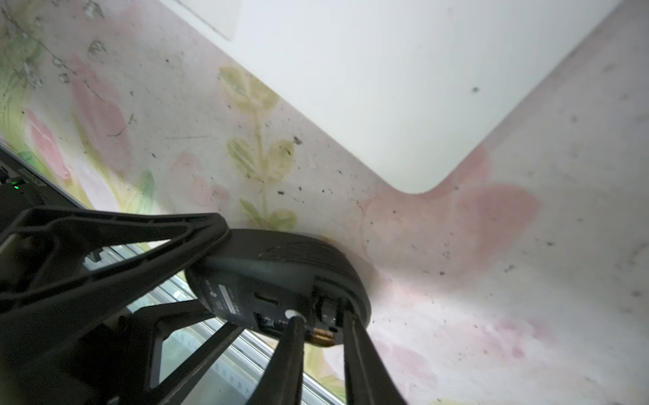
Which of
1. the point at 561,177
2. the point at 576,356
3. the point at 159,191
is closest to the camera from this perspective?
the point at 561,177

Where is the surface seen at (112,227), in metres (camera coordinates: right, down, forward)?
(-0.094, 0.013, 0.101)

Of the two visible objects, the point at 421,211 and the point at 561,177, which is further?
the point at 421,211

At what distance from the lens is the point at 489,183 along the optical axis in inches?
2.96

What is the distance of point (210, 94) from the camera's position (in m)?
0.110

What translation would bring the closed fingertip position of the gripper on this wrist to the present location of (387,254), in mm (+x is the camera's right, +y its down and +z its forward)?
(30, -27, 9)

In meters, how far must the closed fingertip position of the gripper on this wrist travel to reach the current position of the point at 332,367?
0.099

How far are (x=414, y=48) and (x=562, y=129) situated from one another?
0.151 ft

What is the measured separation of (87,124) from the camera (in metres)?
0.173

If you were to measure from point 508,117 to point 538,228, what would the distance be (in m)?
0.036

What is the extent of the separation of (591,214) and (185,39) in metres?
0.163

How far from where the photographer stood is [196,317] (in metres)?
0.147

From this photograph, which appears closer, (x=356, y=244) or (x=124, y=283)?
(x=124, y=283)

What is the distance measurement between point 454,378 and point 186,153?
0.622 ft

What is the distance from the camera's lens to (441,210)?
0.086 m

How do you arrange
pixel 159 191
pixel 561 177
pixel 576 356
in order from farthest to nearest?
pixel 159 191 > pixel 576 356 > pixel 561 177

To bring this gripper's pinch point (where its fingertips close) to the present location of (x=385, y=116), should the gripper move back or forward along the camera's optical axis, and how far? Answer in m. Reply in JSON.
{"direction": "back", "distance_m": 0.025}

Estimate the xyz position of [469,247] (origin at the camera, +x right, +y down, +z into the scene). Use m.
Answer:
(0.056, 0.018, 0.087)

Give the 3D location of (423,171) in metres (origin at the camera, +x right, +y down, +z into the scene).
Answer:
(0.032, -0.008, 0.072)

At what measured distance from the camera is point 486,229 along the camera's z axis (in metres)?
0.081

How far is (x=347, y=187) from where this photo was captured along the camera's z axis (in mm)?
99

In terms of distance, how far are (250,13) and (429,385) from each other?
7.40 inches

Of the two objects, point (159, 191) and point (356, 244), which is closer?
point (356, 244)

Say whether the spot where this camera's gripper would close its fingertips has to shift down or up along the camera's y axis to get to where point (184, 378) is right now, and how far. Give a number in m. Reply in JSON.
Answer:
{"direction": "down", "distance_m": 0.033}

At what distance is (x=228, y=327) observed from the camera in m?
0.130

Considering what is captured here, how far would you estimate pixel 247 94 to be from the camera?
3.97 inches
